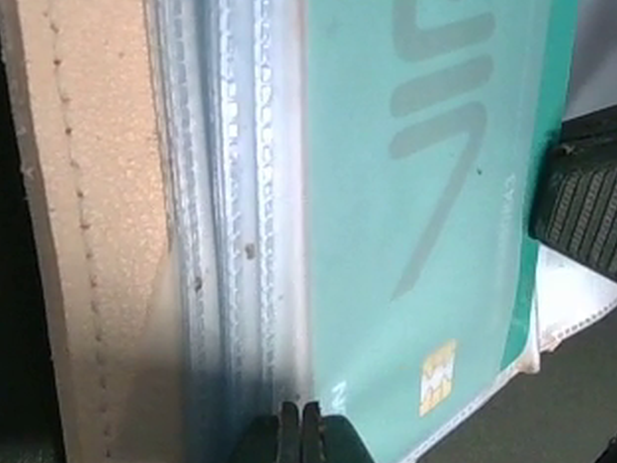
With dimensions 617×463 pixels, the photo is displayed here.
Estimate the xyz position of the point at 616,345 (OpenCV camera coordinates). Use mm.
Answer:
(77, 28, 197)

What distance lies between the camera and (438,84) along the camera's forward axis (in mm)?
96

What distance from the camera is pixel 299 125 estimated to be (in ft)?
0.26

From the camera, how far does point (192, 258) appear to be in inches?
3.05

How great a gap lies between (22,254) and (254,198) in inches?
0.91

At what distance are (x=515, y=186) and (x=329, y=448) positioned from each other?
0.06 meters

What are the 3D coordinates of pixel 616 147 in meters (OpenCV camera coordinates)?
(0.047, -0.013, 0.118)

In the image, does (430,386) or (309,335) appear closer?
(309,335)

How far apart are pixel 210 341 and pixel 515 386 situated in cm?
9.4

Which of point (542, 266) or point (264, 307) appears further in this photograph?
point (542, 266)

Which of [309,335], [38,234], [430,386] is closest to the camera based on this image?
[38,234]

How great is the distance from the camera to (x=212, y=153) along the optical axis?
0.07m

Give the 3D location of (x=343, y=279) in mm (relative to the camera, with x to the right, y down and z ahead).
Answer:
(4, 6, 94)

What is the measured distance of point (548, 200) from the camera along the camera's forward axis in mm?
120

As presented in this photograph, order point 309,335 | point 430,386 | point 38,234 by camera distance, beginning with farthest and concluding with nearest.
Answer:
point 430,386 → point 309,335 → point 38,234

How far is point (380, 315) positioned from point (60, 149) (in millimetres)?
50

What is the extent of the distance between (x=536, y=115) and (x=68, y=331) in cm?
7.7

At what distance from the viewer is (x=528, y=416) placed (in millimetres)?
167

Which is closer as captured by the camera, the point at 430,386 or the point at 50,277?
the point at 50,277

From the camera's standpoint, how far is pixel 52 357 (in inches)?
2.90

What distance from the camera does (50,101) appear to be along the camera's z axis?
6.3 centimetres

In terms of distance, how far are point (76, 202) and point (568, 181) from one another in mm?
77

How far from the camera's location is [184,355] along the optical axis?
0.267ft
